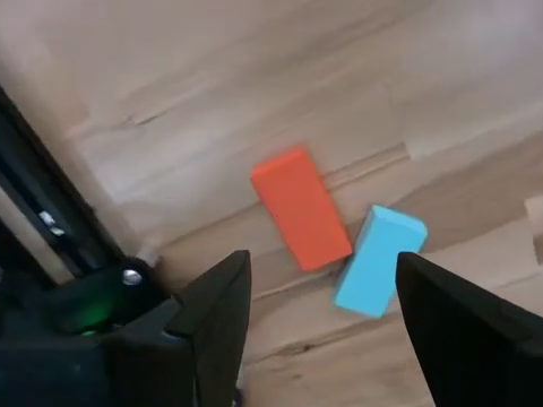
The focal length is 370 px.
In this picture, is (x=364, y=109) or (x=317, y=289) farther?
(x=317, y=289)

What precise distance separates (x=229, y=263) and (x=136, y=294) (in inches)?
5.06

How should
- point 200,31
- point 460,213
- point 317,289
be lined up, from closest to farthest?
point 200,31
point 460,213
point 317,289

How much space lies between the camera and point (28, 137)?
0.195 meters

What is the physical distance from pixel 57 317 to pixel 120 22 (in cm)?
16.1

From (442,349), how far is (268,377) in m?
0.204

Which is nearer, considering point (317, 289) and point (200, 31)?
point (200, 31)

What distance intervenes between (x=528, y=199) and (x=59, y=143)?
0.818ft

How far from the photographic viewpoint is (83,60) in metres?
0.182

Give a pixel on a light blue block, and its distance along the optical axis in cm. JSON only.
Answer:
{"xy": [380, 260], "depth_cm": 19.3}

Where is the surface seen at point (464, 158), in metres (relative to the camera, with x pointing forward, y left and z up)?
(0.178, -0.098, 0.023)

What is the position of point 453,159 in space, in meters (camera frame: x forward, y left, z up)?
(0.179, -0.093, 0.022)

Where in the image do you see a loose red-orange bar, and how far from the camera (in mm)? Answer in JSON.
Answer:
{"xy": [298, 208], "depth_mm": 191}

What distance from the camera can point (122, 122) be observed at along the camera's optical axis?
192mm

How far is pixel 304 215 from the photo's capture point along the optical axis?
0.192 metres

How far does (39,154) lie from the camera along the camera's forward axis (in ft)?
0.646

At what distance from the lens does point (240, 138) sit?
7.41 inches

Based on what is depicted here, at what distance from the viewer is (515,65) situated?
6.24 inches

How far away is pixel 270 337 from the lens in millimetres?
240
